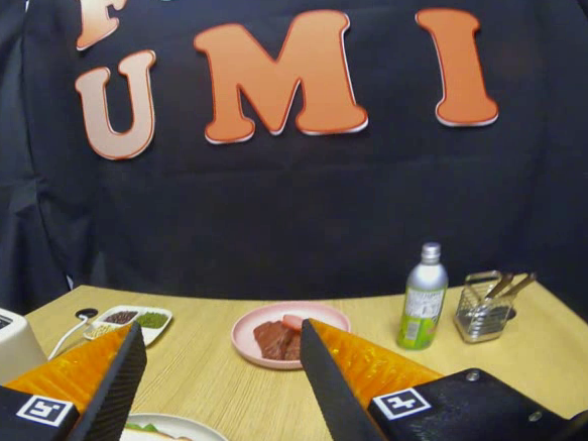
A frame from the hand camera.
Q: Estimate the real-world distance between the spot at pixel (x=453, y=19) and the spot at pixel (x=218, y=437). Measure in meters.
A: That's roughly 0.933 m.
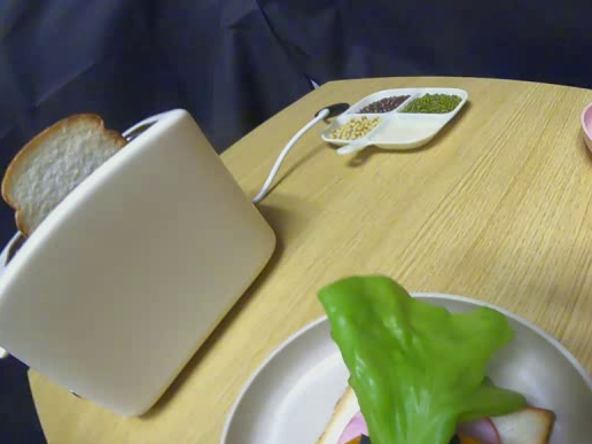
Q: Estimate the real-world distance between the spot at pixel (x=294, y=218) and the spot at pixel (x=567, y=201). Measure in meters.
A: That's roughly 0.252 m.
